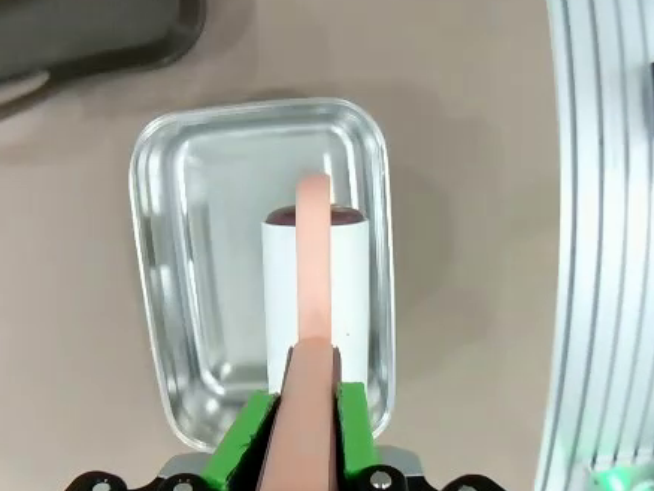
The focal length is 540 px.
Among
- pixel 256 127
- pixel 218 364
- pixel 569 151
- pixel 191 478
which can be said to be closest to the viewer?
pixel 191 478

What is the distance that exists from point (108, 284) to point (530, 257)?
267mm

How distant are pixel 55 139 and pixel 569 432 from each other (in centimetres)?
54.7

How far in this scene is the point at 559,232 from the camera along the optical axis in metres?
0.326

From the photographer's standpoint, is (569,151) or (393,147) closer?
(393,147)

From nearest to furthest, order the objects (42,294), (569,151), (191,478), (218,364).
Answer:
(191,478) < (218,364) < (42,294) < (569,151)

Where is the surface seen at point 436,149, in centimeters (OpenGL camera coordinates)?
(6.5, 5.7, -31.3)

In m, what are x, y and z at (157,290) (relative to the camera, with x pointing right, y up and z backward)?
(-0.087, -0.023, -0.269)

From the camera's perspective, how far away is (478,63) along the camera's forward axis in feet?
0.997

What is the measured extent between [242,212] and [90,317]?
0.443 ft

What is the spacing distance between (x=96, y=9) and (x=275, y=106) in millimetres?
141

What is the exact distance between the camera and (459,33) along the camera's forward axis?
300 mm

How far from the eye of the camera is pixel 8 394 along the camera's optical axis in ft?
1.097

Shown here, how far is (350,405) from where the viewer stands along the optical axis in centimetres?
13.5

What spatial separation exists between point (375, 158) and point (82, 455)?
29.2 centimetres

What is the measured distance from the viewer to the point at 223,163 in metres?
0.269

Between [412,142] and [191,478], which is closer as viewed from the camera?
[191,478]

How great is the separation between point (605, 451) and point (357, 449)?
0.547 metres

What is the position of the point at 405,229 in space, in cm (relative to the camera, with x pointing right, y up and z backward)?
(4.7, 1.0, -32.2)

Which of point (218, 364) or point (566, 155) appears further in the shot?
point (566, 155)

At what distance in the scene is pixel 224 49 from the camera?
29.8cm

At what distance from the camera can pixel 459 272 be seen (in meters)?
0.329

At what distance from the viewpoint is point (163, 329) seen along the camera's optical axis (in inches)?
10.79
